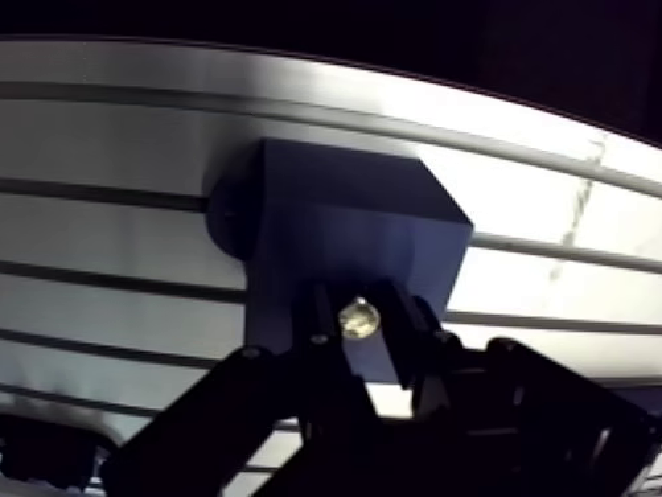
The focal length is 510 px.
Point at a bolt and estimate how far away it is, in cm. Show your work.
Pixel: (357, 315)
Opposite edges: (359, 298), (359, 339)
Size in the image = 339 - 298 = 41 px
Physical size ≈ 1.5 cm
Depth = focal length · physical size / size in the image = 510 · 1.5 / 41 = 18.7 cm
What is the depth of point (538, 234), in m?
0.247
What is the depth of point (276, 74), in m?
0.209
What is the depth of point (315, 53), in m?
0.213
